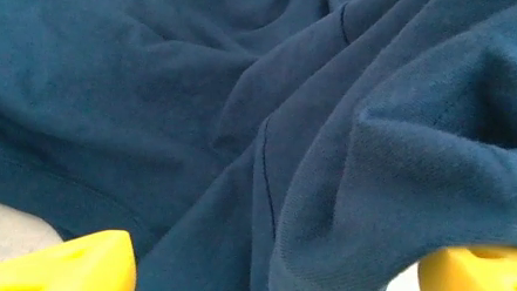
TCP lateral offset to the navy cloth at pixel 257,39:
1.1 cm to the left
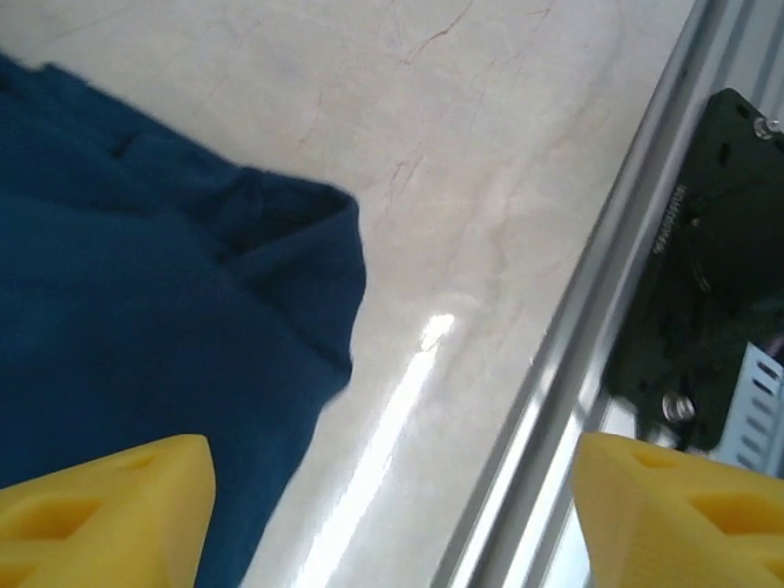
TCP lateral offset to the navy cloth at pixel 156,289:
8.0 cm to the left
